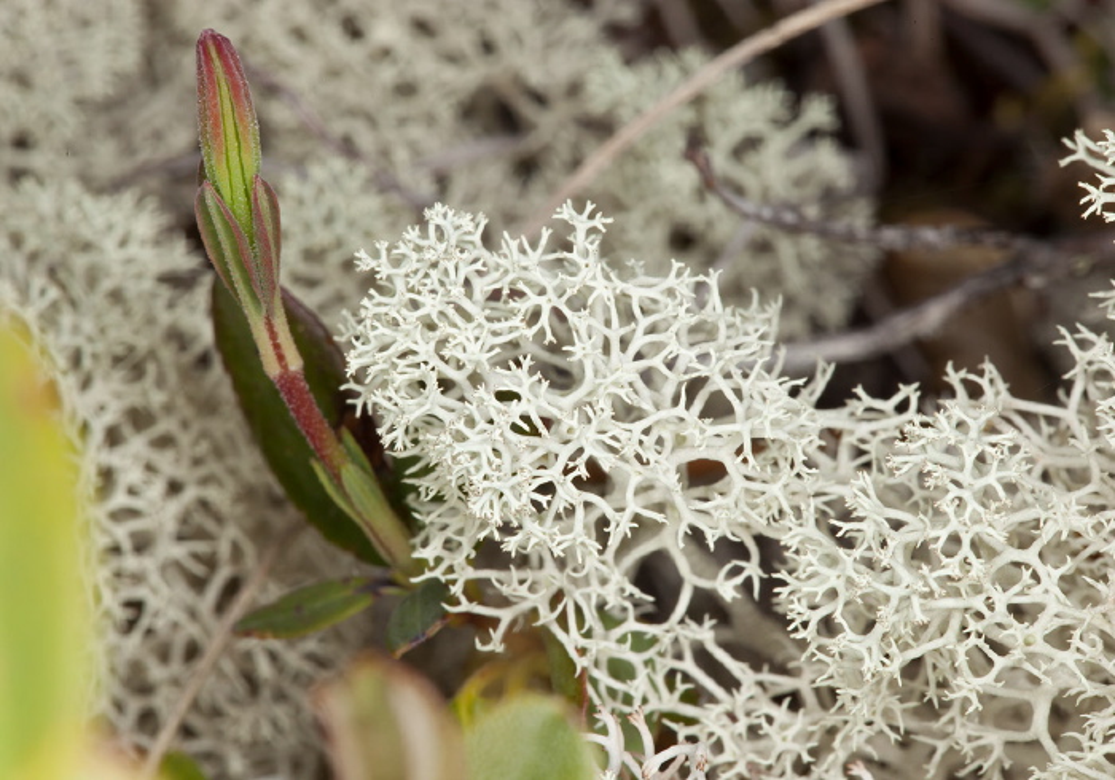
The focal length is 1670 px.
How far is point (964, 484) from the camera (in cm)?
13.8
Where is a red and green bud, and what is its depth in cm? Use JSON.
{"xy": [262, 293], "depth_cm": 13.0}
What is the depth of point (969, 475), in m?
0.138
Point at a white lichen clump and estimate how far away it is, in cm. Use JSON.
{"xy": [590, 454], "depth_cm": 13.6}
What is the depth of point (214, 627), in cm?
16.3
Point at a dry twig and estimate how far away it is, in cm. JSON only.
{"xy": [895, 237], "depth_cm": 17.2}
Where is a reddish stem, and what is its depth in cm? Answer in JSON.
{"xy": [309, 419], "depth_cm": 13.8}
